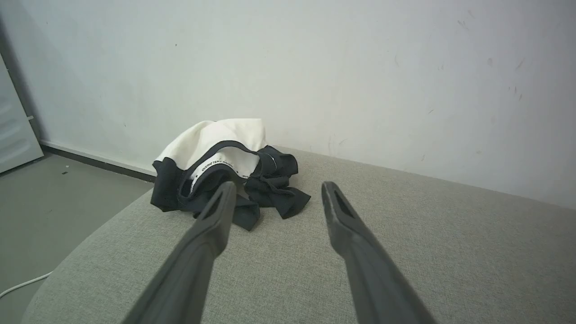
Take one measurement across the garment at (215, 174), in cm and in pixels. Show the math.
Real size ≈ 19.5 cm
Endpoints: (157, 174), (292, 174)
Size in pixels = 292 − 157 = 135 px
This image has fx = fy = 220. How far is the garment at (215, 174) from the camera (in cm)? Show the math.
Depth = focal length × real size / size in pixels = 220 × 19.5 / 135 = 31.8 cm
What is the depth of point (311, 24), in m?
0.563
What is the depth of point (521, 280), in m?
0.252
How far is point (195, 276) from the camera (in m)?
0.063
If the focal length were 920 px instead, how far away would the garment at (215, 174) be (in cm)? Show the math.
Depth = focal length × real size / size in pixels = 920 × 19.5 / 135 = 132.9 cm
